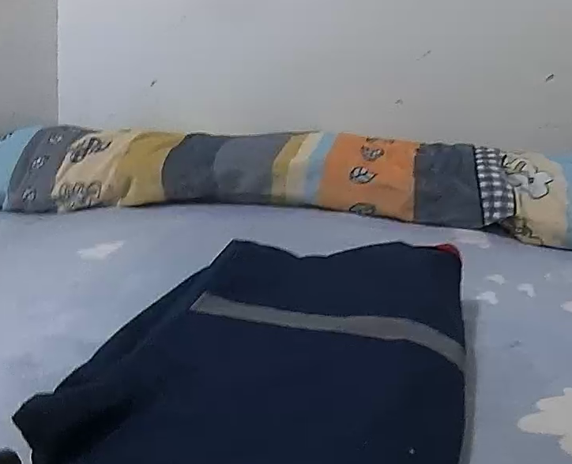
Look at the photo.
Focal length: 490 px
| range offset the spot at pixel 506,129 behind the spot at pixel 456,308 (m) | 0.85 |
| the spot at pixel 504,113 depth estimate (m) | 1.22 |
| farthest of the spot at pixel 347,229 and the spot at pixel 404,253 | spot at pixel 347,229 |
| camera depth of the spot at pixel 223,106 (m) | 1.40 |
